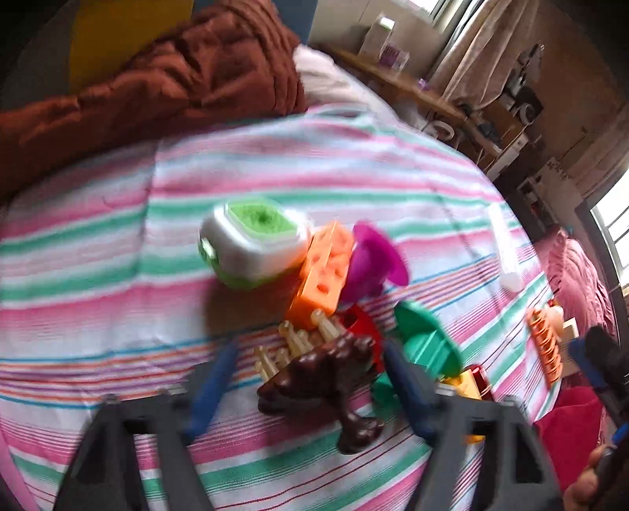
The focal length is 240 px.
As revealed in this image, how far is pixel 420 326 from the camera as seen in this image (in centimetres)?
15.4

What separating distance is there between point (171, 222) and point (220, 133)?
0.12m

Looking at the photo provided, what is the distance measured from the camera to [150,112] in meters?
0.15

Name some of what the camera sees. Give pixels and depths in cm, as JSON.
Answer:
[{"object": "brown dinosaur", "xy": [326, 379], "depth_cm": 9.6}, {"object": "striped bedspread", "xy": [118, 299], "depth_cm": 11.7}, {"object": "purple cup", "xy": [374, 263], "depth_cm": 15.5}, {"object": "orange block", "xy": [326, 272], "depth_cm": 13.4}]

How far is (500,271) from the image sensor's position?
0.856 ft

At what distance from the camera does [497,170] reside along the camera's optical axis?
4.763 ft

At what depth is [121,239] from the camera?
134 millimetres

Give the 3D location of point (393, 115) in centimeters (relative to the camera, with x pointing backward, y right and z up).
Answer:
(-43.0, 18.7, 35.4)

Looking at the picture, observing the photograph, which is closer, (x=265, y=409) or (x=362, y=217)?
(x=265, y=409)

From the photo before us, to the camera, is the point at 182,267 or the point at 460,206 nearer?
the point at 182,267

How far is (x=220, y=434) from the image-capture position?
10.7 cm

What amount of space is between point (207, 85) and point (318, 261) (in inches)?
9.44

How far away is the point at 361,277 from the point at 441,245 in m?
0.14

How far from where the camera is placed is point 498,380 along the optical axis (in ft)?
0.58

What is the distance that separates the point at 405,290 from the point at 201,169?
7.86 inches

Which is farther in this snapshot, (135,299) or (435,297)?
(435,297)

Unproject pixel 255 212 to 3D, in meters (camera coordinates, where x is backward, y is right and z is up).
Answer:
(-0.130, -0.030, 0.034)

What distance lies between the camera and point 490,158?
1.33m
